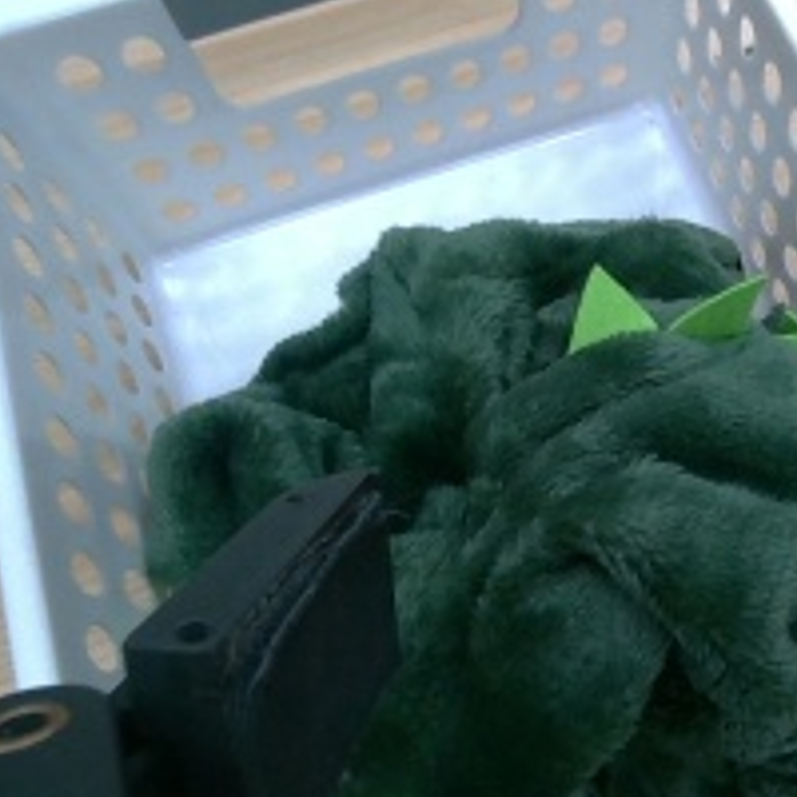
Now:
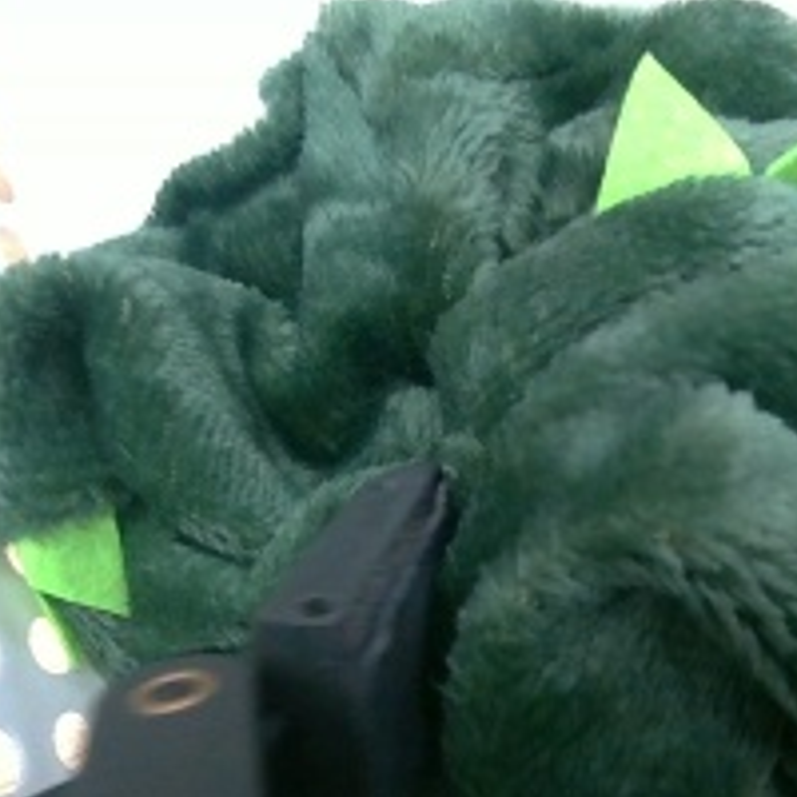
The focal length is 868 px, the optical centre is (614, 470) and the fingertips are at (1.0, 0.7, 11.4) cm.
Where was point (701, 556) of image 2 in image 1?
[607, 531]
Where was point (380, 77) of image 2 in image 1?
[422, 280]
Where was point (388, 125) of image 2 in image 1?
[428, 310]
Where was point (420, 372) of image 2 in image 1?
[451, 474]
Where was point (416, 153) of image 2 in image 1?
[447, 327]
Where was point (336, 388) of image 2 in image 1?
[392, 485]
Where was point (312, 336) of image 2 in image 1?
[377, 449]
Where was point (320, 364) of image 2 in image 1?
[381, 469]
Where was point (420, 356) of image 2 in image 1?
[451, 460]
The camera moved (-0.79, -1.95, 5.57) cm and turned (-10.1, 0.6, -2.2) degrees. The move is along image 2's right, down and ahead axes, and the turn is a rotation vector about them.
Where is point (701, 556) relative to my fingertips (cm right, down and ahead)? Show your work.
Same point in image 1: (607, 531)
Lens distortion: small
With the camera's turn undone = (607, 531) rotated by (10.1, -0.6, 2.2) degrees = (598, 377)
Parallax in y = 377 - 556 = -179 px
Pixels from centre = 377 - 470 = -93 px
Depth = (focal length * move down - pixels from centre * move ahead) / parallax = (868 * (-1.95) - (-93) * 5.57) / (-179) = (-1692.6 - (-518.01)) / (-179) = -1174.59 / (-179) = 6.6 cm
Right of the camera = (x - centre x) * depth / focal length = (701 - 614) * 6.6 / 868 = 0.7 cm
Down from the camera = (y - centre y) * depth / focal length = (556 - 470) * 6.6 / 868 = 0.7 cm
From the fingertips = (right, down, depth) - fingertips = (0.7, 0.7, 6.6) - (1.0, 0.7, 11.4) = (-0.3, 0.0, -4.8) cm
Would closing now pinch that exact spot? maybe
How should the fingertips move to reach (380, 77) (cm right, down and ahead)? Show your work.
Same point in image 1: (422, 280)
Lens distortion: small
With the camera's turn undone = (422, 280) rotated by (10.1, -0.6, 2.2) degrees = (412, 103)
Parallax in x = 412 - 380 = 32 px
Pixels from centre = 412 - 614 = -202 px
Depth = (focal length * move right - pixels from centre * move ahead) / parallax = (868 * (-0.79) - (-202) * 5.57) / 32 = (-685.72 - (-1125.14)) / 32 = 439.42 / 32 = 13.7 cm
Right of the camera = (x - centre x) * depth / focal length = (380 - 614) * 13.7 / 868 = -3.7 cm
Down from the camera = (y - centre y) * depth / focal length = (77 - 470) * 13.7 / 868 = -6.2 cm
From the fingertips = (right, down, depth) - fingertips = (-3.7, -6.2, 13.7) - (1.0, 0.7, 11.4) = (-4.7, -6.9, 2.3) cm
Would closing now pinch that exact spot? no
